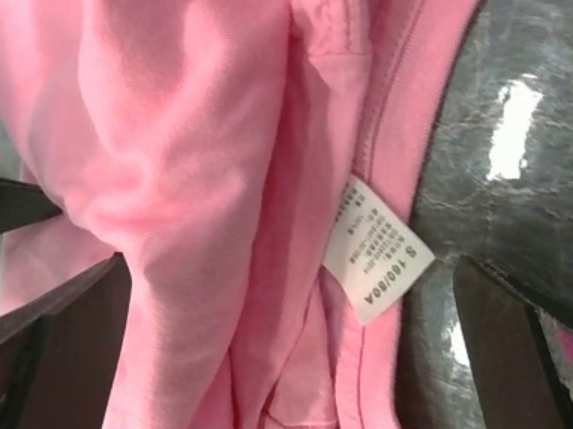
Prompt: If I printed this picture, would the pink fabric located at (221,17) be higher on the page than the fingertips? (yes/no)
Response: yes

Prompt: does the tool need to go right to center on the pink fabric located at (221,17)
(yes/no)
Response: no

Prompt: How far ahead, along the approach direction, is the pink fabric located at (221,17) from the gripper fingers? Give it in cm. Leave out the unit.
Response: 4.8

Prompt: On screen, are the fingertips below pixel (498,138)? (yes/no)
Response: yes

